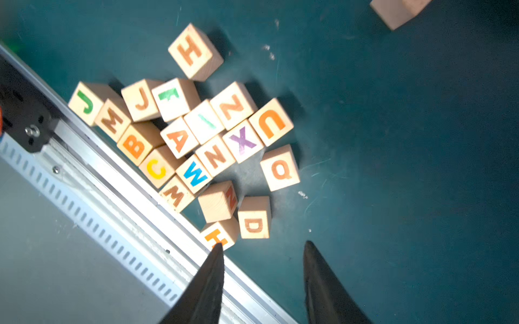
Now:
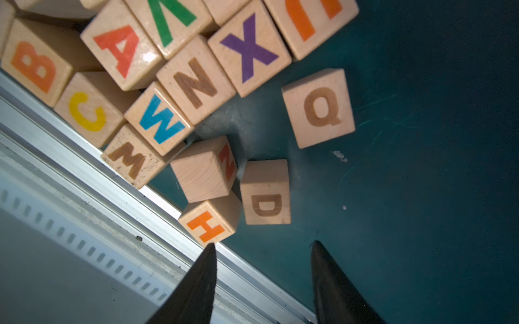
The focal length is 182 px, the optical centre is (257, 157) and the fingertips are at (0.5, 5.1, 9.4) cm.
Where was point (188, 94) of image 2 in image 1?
[211, 161]
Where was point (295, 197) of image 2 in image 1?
[276, 221]
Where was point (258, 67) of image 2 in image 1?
[247, 149]
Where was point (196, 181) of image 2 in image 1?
[212, 209]
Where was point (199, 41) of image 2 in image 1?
[218, 137]
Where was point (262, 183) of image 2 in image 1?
[250, 211]
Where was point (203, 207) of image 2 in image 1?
[215, 226]
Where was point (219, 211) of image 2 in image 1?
[225, 229]
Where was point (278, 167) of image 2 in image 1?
[262, 201]
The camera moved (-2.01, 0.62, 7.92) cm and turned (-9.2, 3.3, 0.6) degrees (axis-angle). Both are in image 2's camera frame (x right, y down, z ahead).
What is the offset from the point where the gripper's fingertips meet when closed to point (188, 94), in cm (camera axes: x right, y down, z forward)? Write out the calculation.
Match in image 1: (211, 161)
Lens distortion: small, but non-square pixels can throw off triangulation
Estimated depth ≈ 9.3 cm
Right of the camera ≈ -3.6 cm
Down from the camera ≈ -3.0 cm
Offset = (right, down, depth) - fingertips = (-3.6, -3.0, 9.3) - (0.5, 5.1, 9.4) = (-4.1, -8.1, -0.1) cm
Would closing now pinch that exact spot? no
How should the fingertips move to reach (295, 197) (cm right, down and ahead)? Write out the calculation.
Match in image 1: (276, 221)
Lens distortion: small
With the camera's turn undone = (276, 221) rotated by (9.2, -3.3, -0.6) degrees = (265, 189)
Shift in x = 265 - 295 = -30 px
Pixels from centre = 265 - 257 = 8 px
Depth = (focal length * move right - pixels from centre * move ahead) / shift = (182 * (-2.01) - 8 * 7.92) / (-30) = (-365.82 - 63.36) / (-30) = -429.18 / (-30) = 14.3 cm
Right of the camera ≈ 3.0 cm
Down from the camera ≈ 2.9 cm
Offset = (right, down, depth) - fingertips = (3.0, 2.9, 14.3) - (0.5, 5.1, 9.4) = (2.5, -2.2, 4.9) cm
Would closing now pinch that exact spot? no
